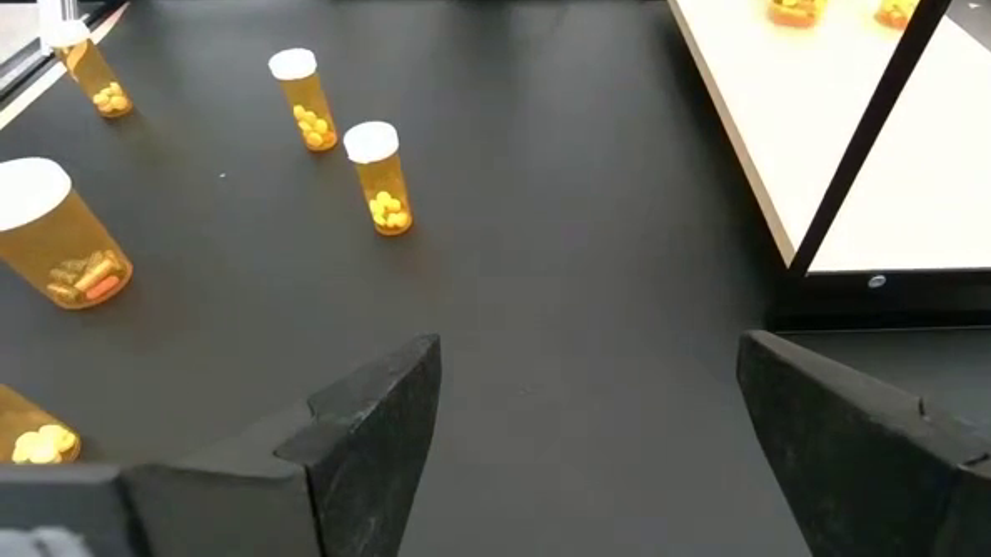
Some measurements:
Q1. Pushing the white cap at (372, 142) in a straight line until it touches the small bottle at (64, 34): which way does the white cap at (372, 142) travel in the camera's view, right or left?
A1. left

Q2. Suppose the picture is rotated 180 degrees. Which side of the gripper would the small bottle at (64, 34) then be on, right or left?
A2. right

